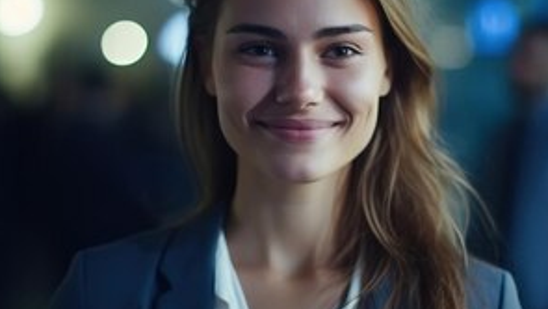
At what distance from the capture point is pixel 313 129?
89.8 inches

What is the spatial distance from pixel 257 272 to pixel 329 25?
1.39 feet

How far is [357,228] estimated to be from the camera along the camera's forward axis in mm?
2487

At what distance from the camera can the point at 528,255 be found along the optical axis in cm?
601

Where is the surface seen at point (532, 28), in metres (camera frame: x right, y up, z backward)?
(1.08, 0.52, -6.43)

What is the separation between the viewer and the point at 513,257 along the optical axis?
19.6 ft

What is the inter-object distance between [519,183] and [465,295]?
12.6 feet

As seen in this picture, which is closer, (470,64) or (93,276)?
(93,276)

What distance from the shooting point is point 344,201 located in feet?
8.22

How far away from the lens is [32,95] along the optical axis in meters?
18.4

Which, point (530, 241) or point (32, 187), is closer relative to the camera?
point (530, 241)

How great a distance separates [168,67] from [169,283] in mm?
12659

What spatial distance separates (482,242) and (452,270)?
86cm

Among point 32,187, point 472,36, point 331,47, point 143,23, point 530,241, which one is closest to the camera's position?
point 331,47

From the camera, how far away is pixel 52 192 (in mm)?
7127

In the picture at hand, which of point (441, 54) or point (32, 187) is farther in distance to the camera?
point (441, 54)

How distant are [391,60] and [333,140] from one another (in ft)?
0.72

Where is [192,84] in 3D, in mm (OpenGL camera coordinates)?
(-136, 116, -2566)

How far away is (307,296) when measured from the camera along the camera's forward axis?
2.40 metres

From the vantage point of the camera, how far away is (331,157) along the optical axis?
7.61ft

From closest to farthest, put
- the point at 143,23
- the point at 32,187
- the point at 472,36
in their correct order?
the point at 32,187 → the point at 472,36 → the point at 143,23

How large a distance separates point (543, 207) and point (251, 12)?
12.9ft

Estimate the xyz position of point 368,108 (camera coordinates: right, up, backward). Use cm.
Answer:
(14, 7, -234)
